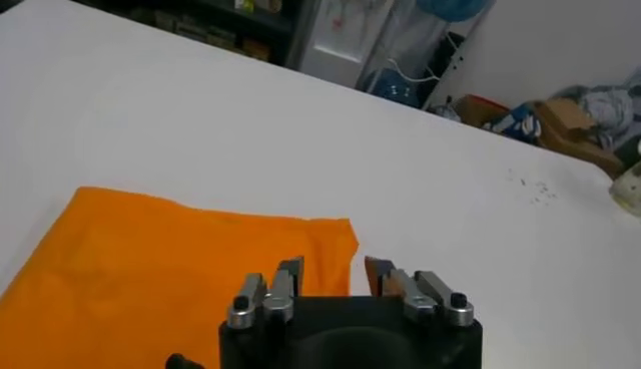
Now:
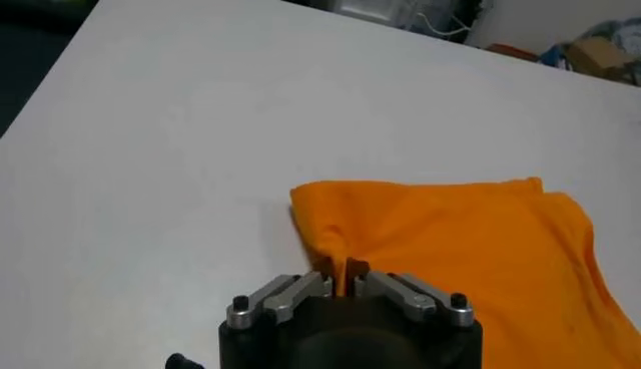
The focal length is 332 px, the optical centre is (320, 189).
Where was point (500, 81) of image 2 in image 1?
[383, 128]
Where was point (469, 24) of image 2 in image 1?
[438, 74]
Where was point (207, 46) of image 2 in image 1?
[77, 70]
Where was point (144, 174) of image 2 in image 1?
out of view
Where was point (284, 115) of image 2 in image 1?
[118, 137]
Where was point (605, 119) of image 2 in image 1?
[483, 173]
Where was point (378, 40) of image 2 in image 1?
[267, 80]
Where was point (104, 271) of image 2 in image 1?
out of view
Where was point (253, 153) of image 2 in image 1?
[62, 167]
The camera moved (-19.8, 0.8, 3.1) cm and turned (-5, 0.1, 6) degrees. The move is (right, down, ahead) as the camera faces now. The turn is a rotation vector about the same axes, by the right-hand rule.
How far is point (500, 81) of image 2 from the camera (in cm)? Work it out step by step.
In image 1: (383, 128)
Lens distortion: small
With the camera's turn undone = (383, 128) rotated by (5, -0.1, -6) degrees = (375, 91)
Disparity in x = 375 − 500 = -125 px
Pixels from centre = 375 − 320 = 55 px
Depth = (focal length × move right − pixels from centre × move ahead) ÷ disparity = (332 × (-19.8) − 55 × 3.1) ÷ (-125) = (-6573.6 − 170.5) ÷ (-125) = -6744.1 ÷ (-125) = 54.0 cm
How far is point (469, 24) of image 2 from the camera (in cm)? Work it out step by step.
In image 1: (438, 74)
Lens distortion: small
With the camera's turn undone = (438, 74) rotated by (5, -0.1, -6) degrees = (427, 28)
Disparity in x = 427 − 469 = -42 px
Pixels from centre = 427 − 320 = 107 px
Depth = (focal length × move right − pixels from centre × move ahead) ÷ disparity = (332 × (-19.8) − 107 × 3.1) ÷ (-42) = (-6573.6 − 331.7) ÷ (-42) = -6905.3 ÷ (-42) = 164.4 cm
